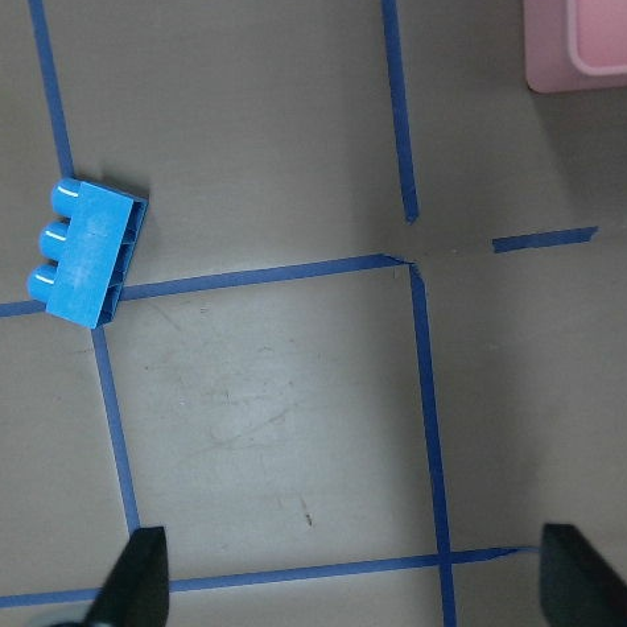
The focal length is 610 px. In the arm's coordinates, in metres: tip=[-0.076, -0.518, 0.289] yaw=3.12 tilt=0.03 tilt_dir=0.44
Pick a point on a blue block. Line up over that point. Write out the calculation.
Blue block: at (86, 251)
Spot straight below the gripper: (340, 339)
Error right in the picture ≈ -0.171 m
Error up in the picture ≈ 0.068 m
Picture right, in the arm's axes = (cos(yaw), sin(yaw)) = (cos(3.12), sin(3.12)) = (-1.000, 0.022)
Picture up, in the arm's axes = (-sin(yaw), cos(yaw)) = (-0.022, -1.000)
Move = error right × picture right + error up × picture up = -0.171 × (-1.000, 0.022) + 0.068 × (-0.022, -1.000) = (0.170, -0.072) m
Target = tip + move = (-0.076, -0.518) + (0.170, -0.072) = (0.094, -0.590) m
Length of the move = √(0.170² + (-0.072)²) = 0.185 m
Already lined up (within 0.02 m)? 0.185 ≥ 0.02, so no
